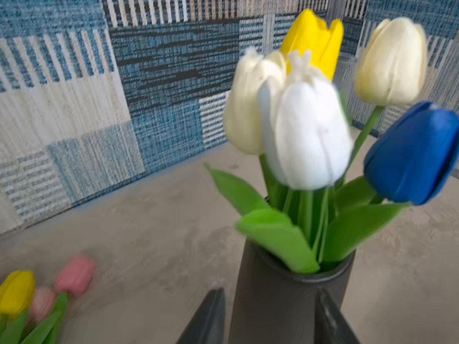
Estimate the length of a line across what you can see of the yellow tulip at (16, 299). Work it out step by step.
Real span ≈ 3.4 cm
Edges: (0, 286), (27, 308)
Apparent span = √((27 − 0)² + (308 − 286)²) = 35 px
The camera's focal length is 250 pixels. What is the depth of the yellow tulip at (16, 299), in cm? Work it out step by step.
Distance = focal length × real span / apparent span = 250 × 3.4 / 35 = 24.3 cm
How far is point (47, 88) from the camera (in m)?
0.367
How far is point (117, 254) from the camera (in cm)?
37.5
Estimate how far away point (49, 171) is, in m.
0.412
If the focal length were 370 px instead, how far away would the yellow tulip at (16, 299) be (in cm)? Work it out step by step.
Distance = focal length × real span / apparent span = 370 × 3.4 / 35 = 35.9 cm
